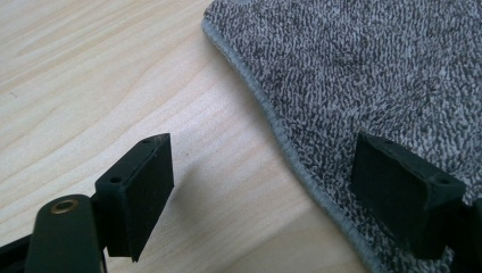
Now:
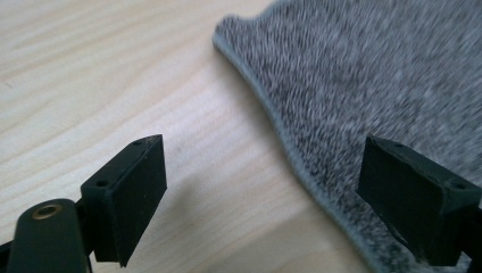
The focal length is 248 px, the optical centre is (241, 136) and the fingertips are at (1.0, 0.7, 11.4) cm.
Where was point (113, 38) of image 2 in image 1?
[114, 37]
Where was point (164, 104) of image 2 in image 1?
[169, 105]
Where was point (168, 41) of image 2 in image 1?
[171, 37]
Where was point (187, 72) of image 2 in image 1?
[192, 69]
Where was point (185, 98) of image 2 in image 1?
[191, 98]
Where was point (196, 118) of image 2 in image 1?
[203, 119]
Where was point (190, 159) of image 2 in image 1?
[198, 164]
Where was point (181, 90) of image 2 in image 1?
[186, 90]
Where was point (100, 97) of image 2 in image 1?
[104, 101]
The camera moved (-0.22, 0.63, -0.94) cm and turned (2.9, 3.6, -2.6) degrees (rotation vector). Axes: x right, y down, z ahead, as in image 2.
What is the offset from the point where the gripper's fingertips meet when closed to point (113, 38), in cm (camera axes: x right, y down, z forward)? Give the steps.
Same point in image 1: (114, 37)
Lens distortion: small
Without the rotation = (114, 37) rotated by (-2.9, -3.6, 2.6) degrees = (101, 42)
Shift in x = 101 − 113 = -12 px
Pixels from centre = 101 − 241 = -140 px
Depth = (focal length × move right − pixels from centre × move ahead) / shift = (248 × (-0.22) − (-140) × (-0.94)) / (-12) = (-54.56 − 131.6) / (-12) = -186.16 / (-12) = 15.5 cm
Right of the camera = (x − centre x) × depth / focal length = (113 − 241) × 15.5 / 248 = -8.0 cm
Down from the camera = (y − centre y) × depth / focal length = (38 − 136) × 15.5 / 248 = -6.1 cm
Offset = (right, down, depth) − fingertips = (-8.0, -6.1, 15.5) − (1.0, 0.7, 11.4) = (-9.0, -6.8, 4.1) cm
Between the fingers? no
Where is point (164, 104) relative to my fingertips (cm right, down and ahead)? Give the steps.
Same point in image 1: (169, 105)
Lens distortion: small
Without the rotation = (169, 105) rotated by (-2.9, -3.6, 2.6) degrees = (153, 114)
Shift in x = 153 − 164 = -11 px
Pixels from centre = 153 − 241 = -88 px
Depth = (focal length × move right − pixels from centre × move ahead) / shift = (248 × (-0.22) − (-88) × (-0.94)) / (-11) = (-54.56 − 82.72) / (-11) = -137.28 / (-11) = 12.5 cm
Right of the camera = (x − centre x) × depth / focal length = (164 − 241) × 12.5 / 248 = -3.9 cm
Down from the camera = (y − centre y) × depth / focal length = (104 − 136) × 12.5 / 248 = -1.6 cm
Offset = (right, down, depth) − fingertips = (-3.9, -1.6, 12.5) − (1.0, 0.7, 11.4) = (-4.9, -2.3, 1.1) cm
Between the fingers? no
